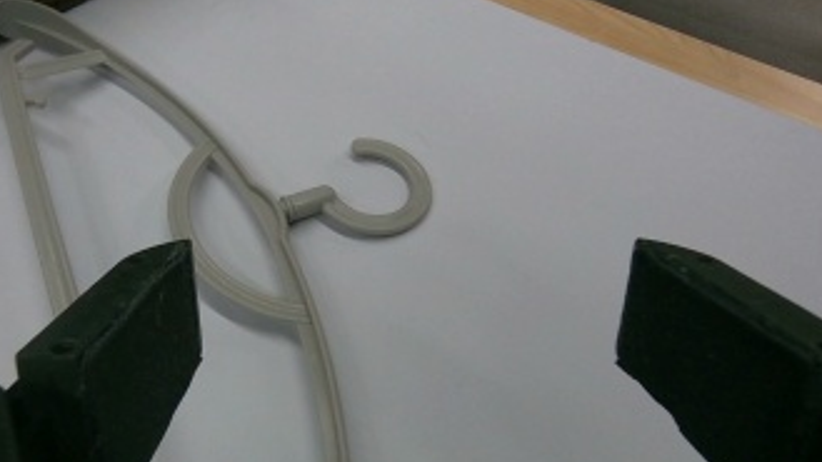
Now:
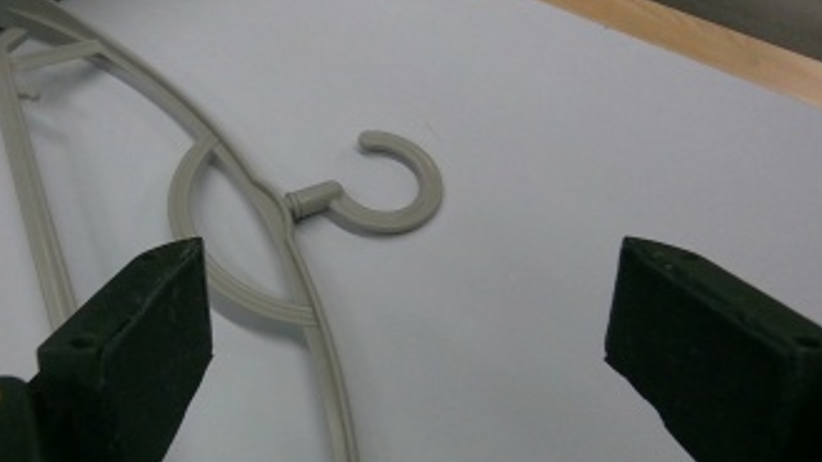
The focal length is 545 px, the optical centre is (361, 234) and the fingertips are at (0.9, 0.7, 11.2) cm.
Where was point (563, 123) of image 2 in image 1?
[551, 133]
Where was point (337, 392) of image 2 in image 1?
[328, 385]
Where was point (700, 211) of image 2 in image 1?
[687, 219]
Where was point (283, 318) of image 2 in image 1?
[277, 315]
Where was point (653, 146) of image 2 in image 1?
[639, 156]
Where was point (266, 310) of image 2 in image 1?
[260, 307]
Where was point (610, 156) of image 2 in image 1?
[599, 165]
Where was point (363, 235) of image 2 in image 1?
[355, 238]
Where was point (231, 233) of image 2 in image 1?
[227, 234]
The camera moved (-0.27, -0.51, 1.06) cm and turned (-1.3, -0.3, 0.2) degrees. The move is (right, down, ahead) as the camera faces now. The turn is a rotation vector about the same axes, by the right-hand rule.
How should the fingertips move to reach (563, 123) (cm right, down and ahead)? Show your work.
In image 1: (551, 133)
Lens distortion: small
With the camera's turn undone = (551, 133) rotated by (1.3, 0.3, -0.2) degrees = (555, 119)
Shift in x = 555 - 563 = -8 px, too small to triangulate
Estimated depth: about 31.2 cm
Right of the camera = (x - centre x) * depth / focal length = (563 - 361) * 31.2 / 545 = 11.6 cm
Down from the camera = (y - centre y) * depth / focal length = (123 - 234) * 31.2 / 545 = -6.4 cm
From the fingertips = (right, down, depth) - fingertips = (11.6, -6.4, 31.2) - (0.9, 0.7, 11.2) = (10.7, -7.1, 20.0) cm
Between the fingers? no
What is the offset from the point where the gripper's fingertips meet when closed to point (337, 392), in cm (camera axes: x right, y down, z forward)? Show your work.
In image 1: (328, 385)
Lens distortion: small
With the camera's turn undone = (328, 385) rotated by (1.3, 0.3, -0.2) degrees = (332, 372)
Shift in y = 372 - 392 = -20 px
Pixels from centre = 372 - 234 = 138 px
Depth = (focal length * move down - pixels from centre * move ahead) / shift = (545 * (-0.51) - 138 * 1.06) / (-20) = (-277.95 - 146.28) / (-20) = -424.23 / (-20) = 21.2 cm
Right of the camera = (x - centre x) * depth / focal length = (337 - 361) * 21.2 / 545 = -0.9 cm
Down from the camera = (y - centre y) * depth / focal length = (392 - 234) * 21.2 / 545 = 6.1 cm
From the fingertips = (right, down, depth) - fingertips = (-0.9, 6.1, 21.2) - (0.9, 0.7, 11.2) = (-1.8, 5.4, 10.0) cm
Between the fingers? no
